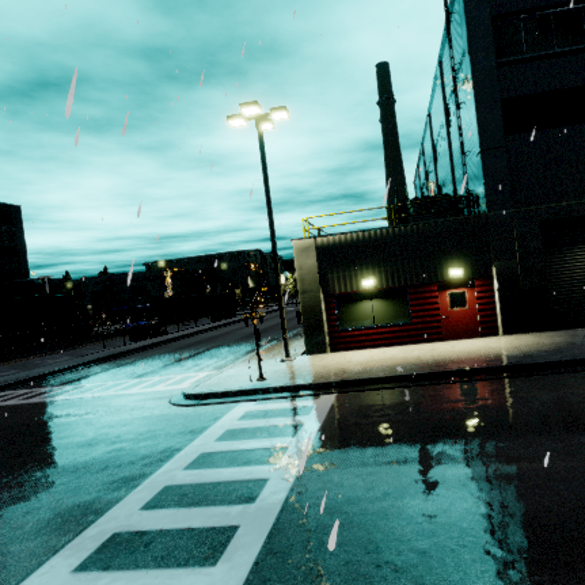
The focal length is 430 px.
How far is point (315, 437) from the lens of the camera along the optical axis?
357 inches

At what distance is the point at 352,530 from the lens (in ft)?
18.0

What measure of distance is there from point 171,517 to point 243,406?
5875mm

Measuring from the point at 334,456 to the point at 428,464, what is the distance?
1.76 metres

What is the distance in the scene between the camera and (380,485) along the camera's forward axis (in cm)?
653

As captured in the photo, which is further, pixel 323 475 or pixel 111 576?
pixel 323 475

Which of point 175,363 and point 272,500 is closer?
point 272,500

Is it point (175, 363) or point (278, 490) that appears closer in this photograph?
point (278, 490)

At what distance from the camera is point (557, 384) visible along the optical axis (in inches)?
395

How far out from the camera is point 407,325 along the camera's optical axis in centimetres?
1753

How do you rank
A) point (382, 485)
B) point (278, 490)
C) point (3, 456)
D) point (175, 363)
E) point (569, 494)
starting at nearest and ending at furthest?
point (569, 494), point (382, 485), point (278, 490), point (3, 456), point (175, 363)

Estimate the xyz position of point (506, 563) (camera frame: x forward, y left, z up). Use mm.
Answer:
(4334, -2268, -2865)

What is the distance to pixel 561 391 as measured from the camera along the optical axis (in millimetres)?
9485

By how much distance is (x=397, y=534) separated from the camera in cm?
522

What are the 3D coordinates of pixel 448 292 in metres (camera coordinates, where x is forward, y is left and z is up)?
(17.18, -6.47, -0.03)

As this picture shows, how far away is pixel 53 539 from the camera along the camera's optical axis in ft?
21.8

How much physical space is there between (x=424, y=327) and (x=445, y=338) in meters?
1.01

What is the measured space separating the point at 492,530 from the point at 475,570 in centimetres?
77

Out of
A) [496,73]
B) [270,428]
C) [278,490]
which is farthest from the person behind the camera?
[496,73]

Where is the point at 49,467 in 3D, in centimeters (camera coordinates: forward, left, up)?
(987, 503, -371)

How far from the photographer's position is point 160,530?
637 cm

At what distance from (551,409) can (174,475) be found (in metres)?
7.58

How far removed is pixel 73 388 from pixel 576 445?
62.9 feet
